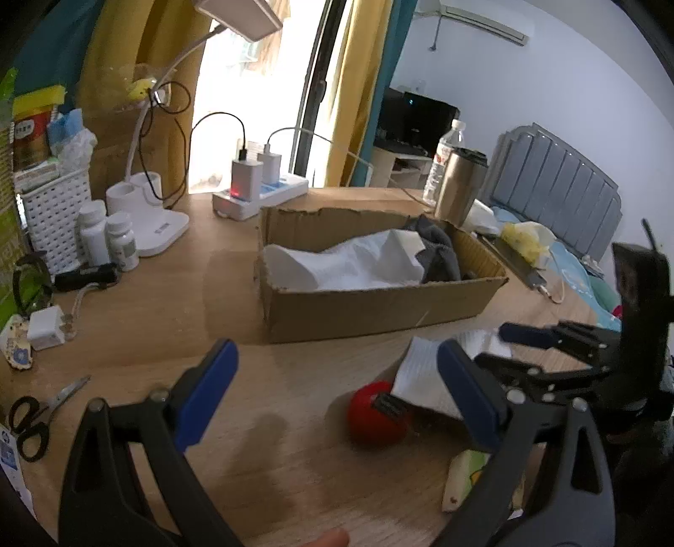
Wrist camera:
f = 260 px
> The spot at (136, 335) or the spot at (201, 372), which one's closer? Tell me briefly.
Should be the spot at (201, 372).
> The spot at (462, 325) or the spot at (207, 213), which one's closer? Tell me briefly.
Should be the spot at (462, 325).
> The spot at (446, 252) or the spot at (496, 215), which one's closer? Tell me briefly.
Should be the spot at (446, 252).
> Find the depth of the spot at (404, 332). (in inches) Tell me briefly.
Around 9.8 inches.
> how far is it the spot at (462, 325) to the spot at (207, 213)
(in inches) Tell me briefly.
About 15.4 inches, straight-line.
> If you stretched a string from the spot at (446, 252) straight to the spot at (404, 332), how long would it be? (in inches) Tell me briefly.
About 4.7 inches.
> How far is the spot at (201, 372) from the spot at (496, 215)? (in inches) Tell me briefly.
About 78.2 inches.
